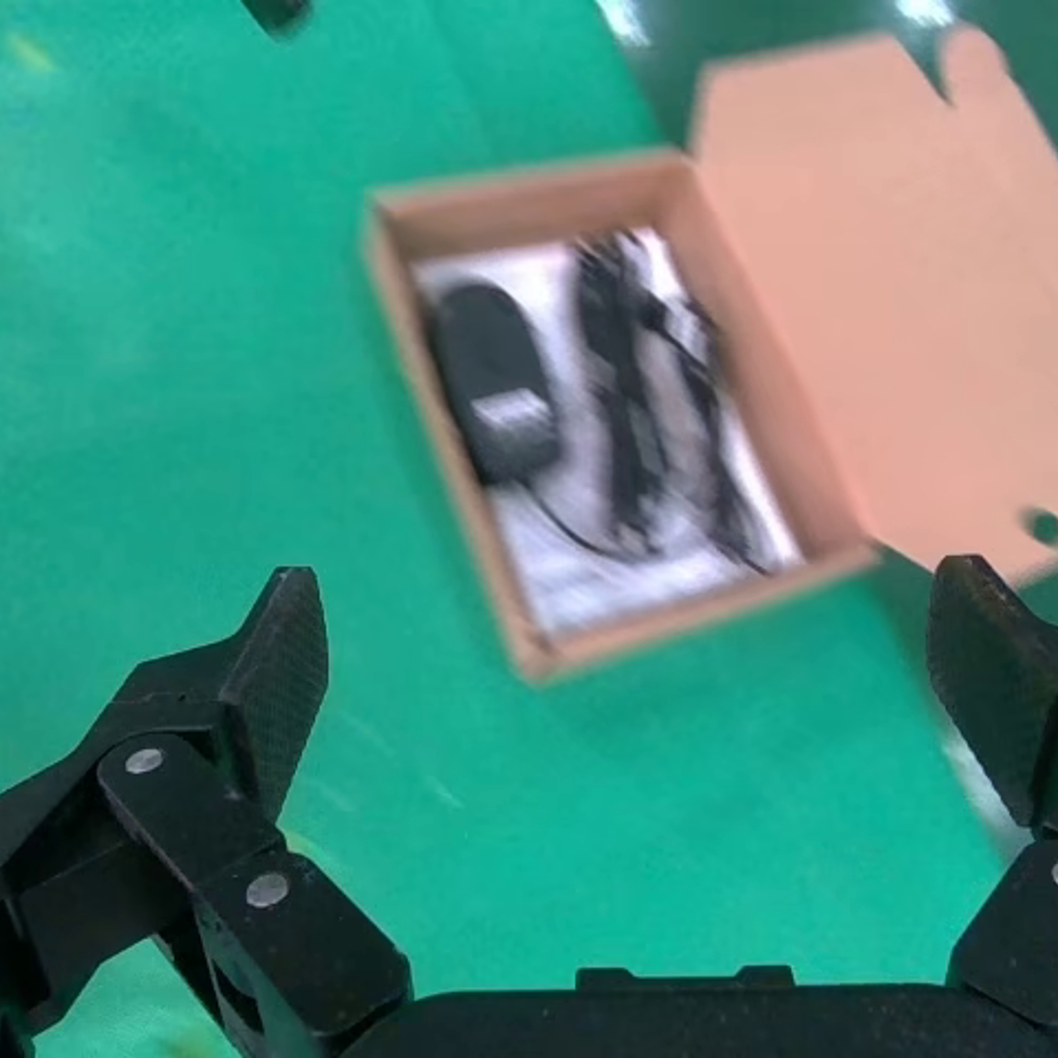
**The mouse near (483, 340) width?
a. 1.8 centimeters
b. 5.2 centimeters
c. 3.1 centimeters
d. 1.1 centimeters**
b. 5.2 centimeters

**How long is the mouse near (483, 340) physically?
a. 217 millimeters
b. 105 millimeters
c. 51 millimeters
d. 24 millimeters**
b. 105 millimeters

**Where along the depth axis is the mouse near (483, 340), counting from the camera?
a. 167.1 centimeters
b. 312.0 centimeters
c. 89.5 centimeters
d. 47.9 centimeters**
d. 47.9 centimeters

